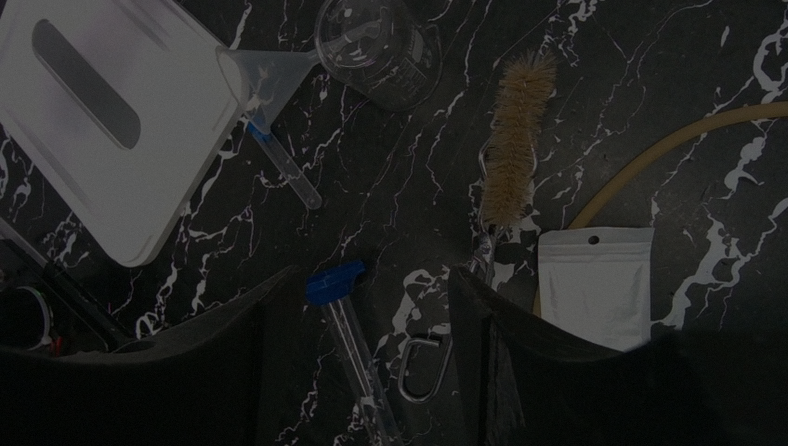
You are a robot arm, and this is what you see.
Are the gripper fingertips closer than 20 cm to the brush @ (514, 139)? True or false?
True

